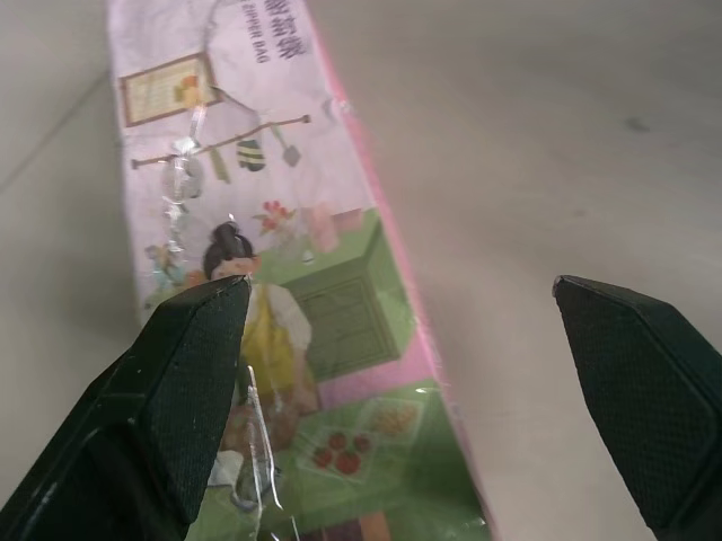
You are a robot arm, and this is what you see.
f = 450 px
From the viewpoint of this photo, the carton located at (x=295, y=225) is 12 cm away.
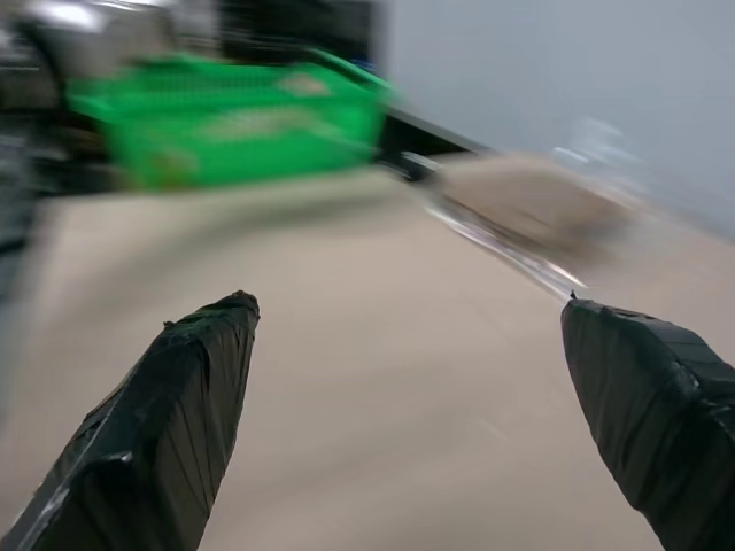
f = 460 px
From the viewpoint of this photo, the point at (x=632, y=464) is 7 cm away.
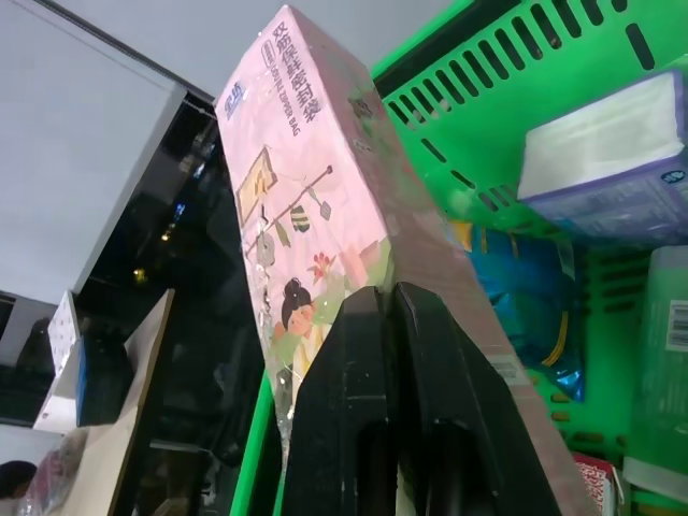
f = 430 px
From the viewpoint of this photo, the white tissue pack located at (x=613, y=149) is 21 cm away.
